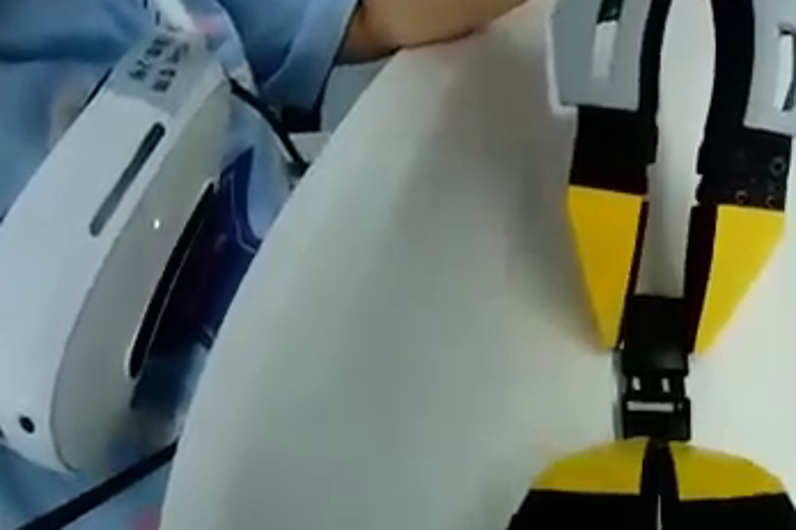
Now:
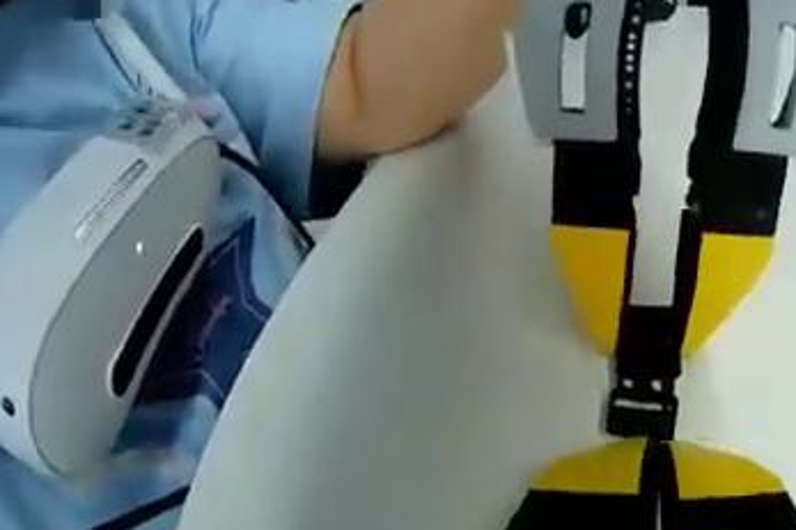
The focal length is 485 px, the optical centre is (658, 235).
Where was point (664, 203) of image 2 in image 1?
[677, 173]
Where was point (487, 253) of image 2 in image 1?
[499, 199]
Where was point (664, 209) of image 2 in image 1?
[676, 169]
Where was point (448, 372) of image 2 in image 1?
[465, 326]
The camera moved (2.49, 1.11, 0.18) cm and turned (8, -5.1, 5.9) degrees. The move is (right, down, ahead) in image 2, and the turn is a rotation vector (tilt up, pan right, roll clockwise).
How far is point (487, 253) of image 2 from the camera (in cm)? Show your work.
In image 1: (499, 199)
Lens distortion: too large to triangulate
Depth by eye ~ 20.3 cm
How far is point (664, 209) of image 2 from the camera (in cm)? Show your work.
In image 1: (676, 169)
Lens distortion: small
Without the rotation = (676, 169) rotated by (-8, 5.1, -5.9) degrees = (716, 233)
Parallax in x = 716 - 664 = 52 px
Pixels from centre = 716 - 658 = 58 px
Depth = (focal length * move right - pixels from centre * move ahead) / parallax = (485 * 2.49 - 58 * 0.18) / 52 = (1207.65 - 10.44) / 52 = 1197.21 / 52 = 23.0 cm
